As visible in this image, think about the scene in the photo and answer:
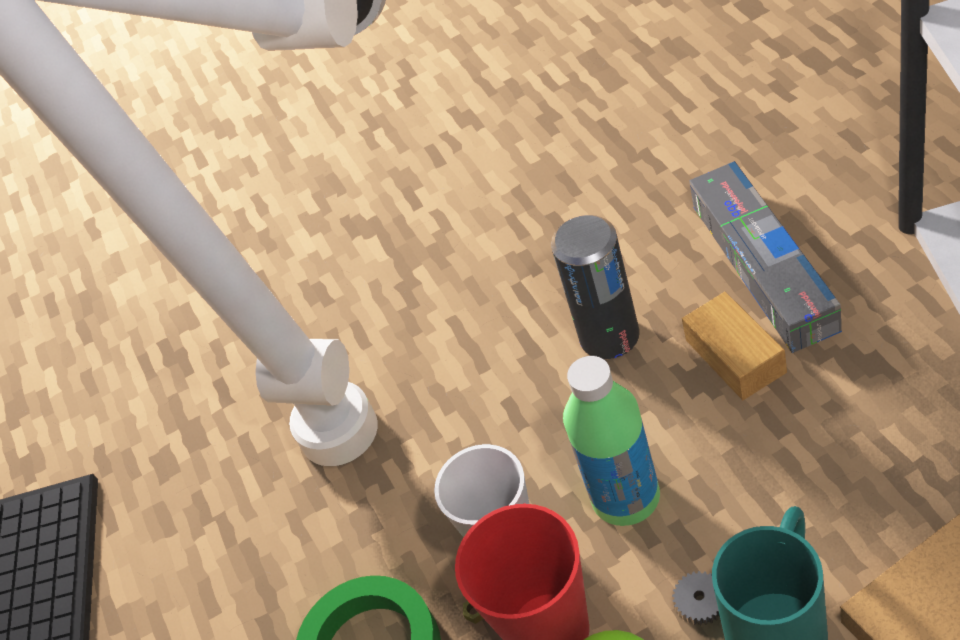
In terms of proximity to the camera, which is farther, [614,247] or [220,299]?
[614,247]

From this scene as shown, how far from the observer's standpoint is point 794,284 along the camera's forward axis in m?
1.043

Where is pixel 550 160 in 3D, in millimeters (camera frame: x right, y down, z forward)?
(70, -159, 1261)

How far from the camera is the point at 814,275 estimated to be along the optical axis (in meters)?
1.044

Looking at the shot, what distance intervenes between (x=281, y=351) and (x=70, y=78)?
0.316 metres

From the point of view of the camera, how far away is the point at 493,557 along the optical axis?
911mm

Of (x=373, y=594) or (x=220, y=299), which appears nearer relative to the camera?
(x=220, y=299)

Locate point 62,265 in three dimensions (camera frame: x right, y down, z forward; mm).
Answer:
(-444, -58, 1343)

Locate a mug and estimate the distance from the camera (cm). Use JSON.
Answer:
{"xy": [771, 583], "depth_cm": 90.5}

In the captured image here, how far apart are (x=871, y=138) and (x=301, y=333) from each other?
1.857 feet

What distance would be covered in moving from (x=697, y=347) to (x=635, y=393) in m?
0.065

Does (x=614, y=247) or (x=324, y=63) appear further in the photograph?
(x=324, y=63)

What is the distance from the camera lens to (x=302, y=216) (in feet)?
4.262

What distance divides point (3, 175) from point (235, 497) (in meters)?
0.600

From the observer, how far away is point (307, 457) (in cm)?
109.7

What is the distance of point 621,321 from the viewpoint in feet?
3.453

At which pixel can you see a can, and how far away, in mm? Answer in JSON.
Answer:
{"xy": [596, 286], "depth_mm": 1010}

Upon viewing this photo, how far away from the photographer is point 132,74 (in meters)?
1.532

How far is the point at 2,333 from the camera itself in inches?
51.15
